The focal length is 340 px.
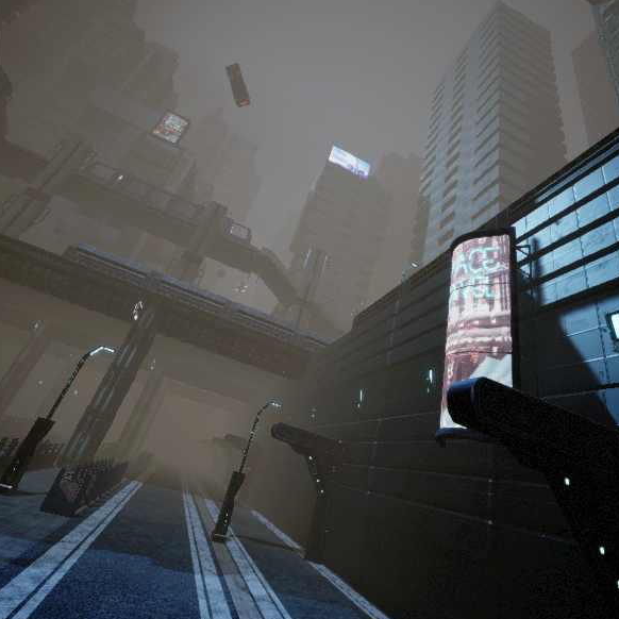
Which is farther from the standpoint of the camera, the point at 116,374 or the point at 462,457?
the point at 116,374

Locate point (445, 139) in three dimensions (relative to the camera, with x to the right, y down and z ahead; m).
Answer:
(22.65, -28.35, 55.69)

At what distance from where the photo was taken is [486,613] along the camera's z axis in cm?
764

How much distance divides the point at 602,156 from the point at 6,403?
53.7m

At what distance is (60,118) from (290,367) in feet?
245

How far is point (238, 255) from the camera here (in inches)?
1765

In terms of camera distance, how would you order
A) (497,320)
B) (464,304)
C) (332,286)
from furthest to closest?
(332,286), (464,304), (497,320)

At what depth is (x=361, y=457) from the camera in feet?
48.5

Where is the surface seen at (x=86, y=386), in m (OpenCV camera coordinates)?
(-46.56, 16.03, 72.67)

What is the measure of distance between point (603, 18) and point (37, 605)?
52686 millimetres

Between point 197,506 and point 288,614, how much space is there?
48.4ft

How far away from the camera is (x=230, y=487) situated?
556 inches

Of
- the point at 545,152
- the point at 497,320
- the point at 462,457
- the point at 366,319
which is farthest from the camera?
the point at 545,152

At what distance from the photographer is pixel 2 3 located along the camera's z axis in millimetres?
44911

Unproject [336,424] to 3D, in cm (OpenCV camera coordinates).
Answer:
(149, 624, 1857)

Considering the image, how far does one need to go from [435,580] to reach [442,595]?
1.27ft

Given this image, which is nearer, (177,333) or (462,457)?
(462,457)

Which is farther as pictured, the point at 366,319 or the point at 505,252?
the point at 366,319

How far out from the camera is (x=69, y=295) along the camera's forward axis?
24.7 meters

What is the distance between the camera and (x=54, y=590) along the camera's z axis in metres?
6.47

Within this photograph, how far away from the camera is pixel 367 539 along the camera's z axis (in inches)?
497

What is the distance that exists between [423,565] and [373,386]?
767 cm

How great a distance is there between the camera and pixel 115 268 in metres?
25.4
